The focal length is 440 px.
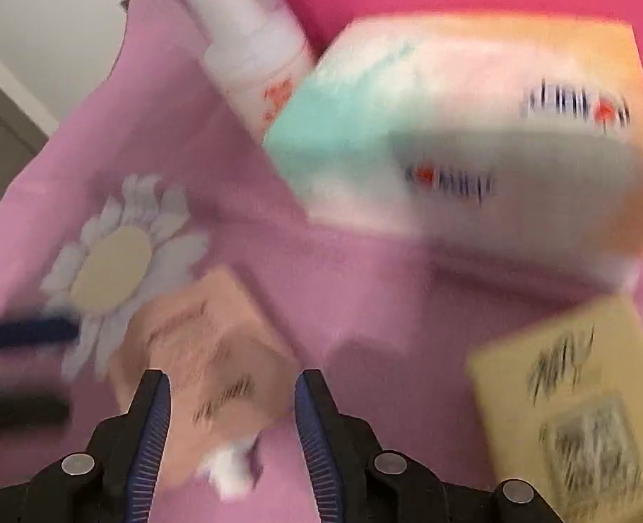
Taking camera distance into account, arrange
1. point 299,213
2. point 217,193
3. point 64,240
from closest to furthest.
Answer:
point 299,213
point 217,193
point 64,240

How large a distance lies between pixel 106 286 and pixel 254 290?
0.098 m

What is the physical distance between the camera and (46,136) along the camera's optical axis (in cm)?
117.3

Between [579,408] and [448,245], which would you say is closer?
[579,408]

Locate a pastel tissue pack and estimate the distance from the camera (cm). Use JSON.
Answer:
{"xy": [463, 141], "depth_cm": 10.5}

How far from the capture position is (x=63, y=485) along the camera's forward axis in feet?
0.205

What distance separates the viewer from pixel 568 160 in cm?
9.0

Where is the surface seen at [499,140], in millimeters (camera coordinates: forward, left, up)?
(100, -45, 29)

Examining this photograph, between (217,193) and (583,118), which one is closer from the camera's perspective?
(583,118)

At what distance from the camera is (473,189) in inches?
4.34

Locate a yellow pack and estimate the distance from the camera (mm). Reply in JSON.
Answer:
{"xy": [591, 430], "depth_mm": 81}

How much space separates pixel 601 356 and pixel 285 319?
11.2 cm

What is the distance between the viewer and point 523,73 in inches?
4.17

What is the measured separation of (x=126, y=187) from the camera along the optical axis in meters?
0.260

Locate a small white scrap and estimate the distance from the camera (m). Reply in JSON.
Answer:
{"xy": [229, 466], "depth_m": 0.129}

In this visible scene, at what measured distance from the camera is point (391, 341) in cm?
14.5

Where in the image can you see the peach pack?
(208,360)

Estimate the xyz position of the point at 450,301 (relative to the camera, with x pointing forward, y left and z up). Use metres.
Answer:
(0.140, -0.043, -0.013)

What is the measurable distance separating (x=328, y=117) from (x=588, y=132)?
0.076m

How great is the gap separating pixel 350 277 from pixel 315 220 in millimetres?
25

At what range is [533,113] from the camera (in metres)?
0.098
